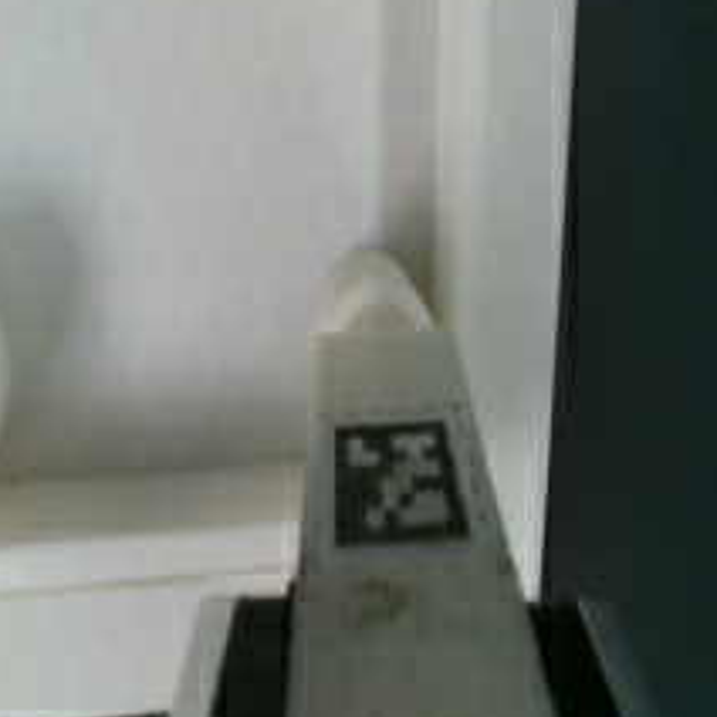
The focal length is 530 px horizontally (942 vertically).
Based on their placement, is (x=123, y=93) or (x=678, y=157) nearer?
(x=123, y=93)

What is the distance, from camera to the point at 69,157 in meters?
0.138

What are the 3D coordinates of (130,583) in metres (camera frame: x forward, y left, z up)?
(0.131, 0.055, -0.031)

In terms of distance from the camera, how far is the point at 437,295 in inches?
5.81

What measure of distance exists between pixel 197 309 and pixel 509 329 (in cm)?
8.3

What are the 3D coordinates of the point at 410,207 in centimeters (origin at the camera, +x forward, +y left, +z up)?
(15.1, -1.5, 2.4)

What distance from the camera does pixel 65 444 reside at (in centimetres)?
14.8

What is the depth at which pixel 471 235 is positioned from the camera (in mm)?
129

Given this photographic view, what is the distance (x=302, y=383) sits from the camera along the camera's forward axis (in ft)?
0.505

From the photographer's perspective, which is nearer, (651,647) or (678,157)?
(678,157)

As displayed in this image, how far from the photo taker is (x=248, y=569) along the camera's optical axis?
0.440 feet

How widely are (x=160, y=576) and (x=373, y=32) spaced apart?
95 millimetres

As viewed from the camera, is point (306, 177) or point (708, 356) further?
point (708, 356)

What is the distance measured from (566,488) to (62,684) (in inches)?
5.83

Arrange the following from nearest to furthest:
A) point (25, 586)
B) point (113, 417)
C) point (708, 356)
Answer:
1. point (25, 586)
2. point (113, 417)
3. point (708, 356)

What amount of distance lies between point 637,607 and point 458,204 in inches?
4.57

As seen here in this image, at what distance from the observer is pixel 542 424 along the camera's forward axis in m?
0.139

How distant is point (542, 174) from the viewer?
0.129 metres

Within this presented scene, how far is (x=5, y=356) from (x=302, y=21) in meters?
0.092

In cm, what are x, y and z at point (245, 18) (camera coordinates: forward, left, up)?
(13.8, 2.9, 4.9)

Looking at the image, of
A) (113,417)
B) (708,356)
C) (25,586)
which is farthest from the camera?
(708,356)

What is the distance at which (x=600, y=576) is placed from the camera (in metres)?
0.182

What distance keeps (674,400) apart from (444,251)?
0.092 metres
